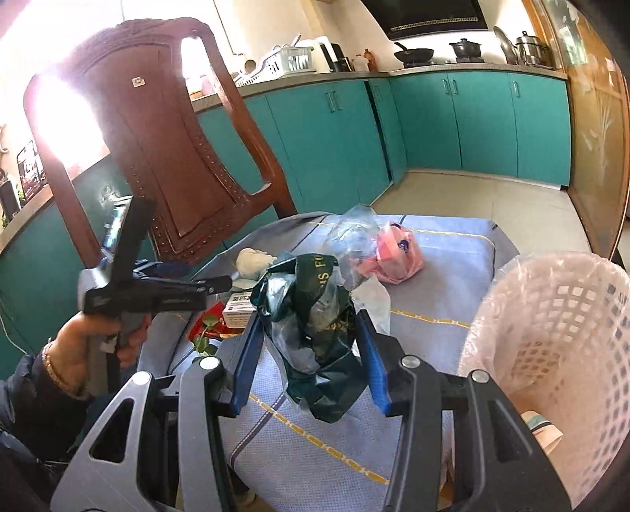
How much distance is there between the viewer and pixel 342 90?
96.9cm

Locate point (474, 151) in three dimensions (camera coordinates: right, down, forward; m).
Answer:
(1.058, -0.677, 1.211)

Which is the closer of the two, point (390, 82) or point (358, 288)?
point (358, 288)

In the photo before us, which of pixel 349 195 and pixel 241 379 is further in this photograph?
pixel 349 195

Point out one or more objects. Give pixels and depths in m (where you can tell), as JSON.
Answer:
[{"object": "blue seat cloth", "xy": [444, 251], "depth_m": 0.283}, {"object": "crumpled dark green plastic bag", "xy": [315, 314], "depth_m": 0.098}, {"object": "pink bag", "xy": [393, 251], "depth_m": 0.246}, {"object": "white lined basket", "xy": [551, 338]}]

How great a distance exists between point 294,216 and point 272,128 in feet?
1.514

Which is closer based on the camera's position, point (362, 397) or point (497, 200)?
point (362, 397)

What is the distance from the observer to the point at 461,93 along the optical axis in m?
1.028

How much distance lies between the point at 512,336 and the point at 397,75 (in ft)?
5.546

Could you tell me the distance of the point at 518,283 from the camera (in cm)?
14.6

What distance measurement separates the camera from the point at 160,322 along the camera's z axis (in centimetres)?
30.5

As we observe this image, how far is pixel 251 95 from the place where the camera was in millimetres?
656

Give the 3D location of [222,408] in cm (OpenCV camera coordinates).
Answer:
(-2.8, 4.7, 6.1)

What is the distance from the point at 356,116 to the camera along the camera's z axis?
107.7cm

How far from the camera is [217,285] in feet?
0.774

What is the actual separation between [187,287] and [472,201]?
139.2cm

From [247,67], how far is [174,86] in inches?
44.81

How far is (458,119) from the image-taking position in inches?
45.44
